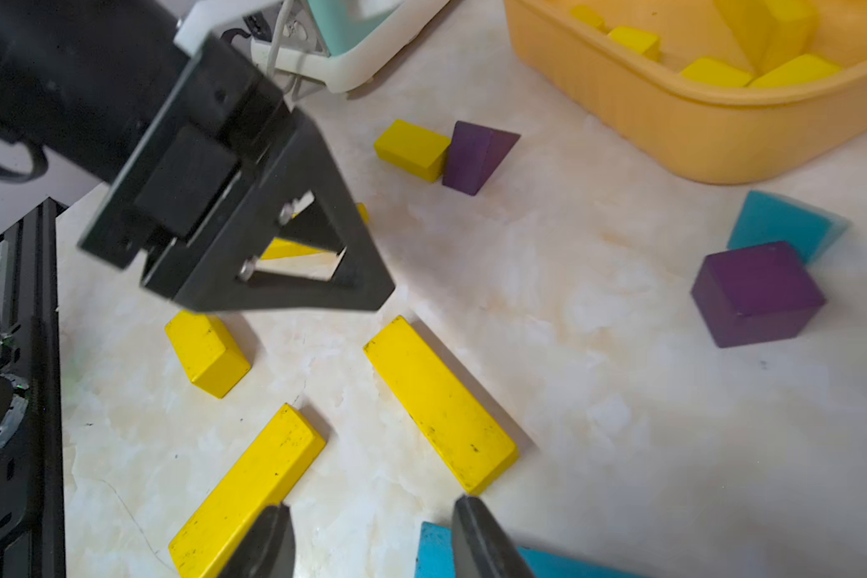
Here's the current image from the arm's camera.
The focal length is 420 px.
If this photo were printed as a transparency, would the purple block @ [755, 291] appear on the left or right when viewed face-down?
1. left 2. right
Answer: 1.
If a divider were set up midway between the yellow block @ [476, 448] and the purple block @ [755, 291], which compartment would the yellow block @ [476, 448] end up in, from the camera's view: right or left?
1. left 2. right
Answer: 1.
